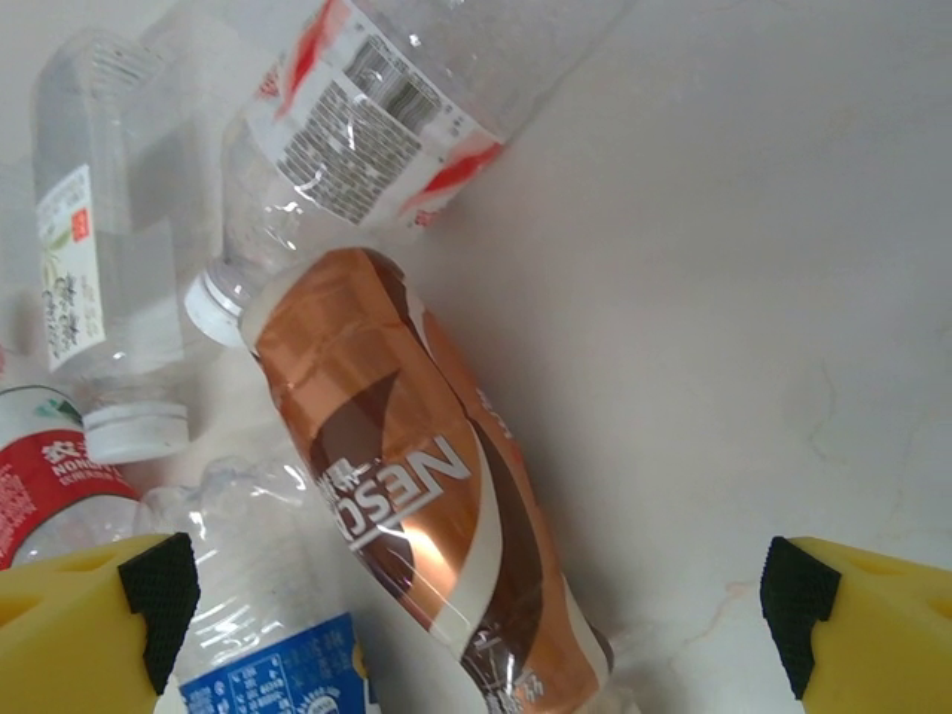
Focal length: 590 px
The range from the camera to the blue-labelled bottle near x=275, y=653 is 174 mm.
By my estimate, the brown-labelled bottle near x=411, y=476 is 143 mm from the camera.
To bring the tool in line with the blue-labelled bottle near x=275, y=653, nudge it left.
The arm's lateral step to align the jaws with the brown-labelled bottle near x=411, y=476 is 17 mm to the left.
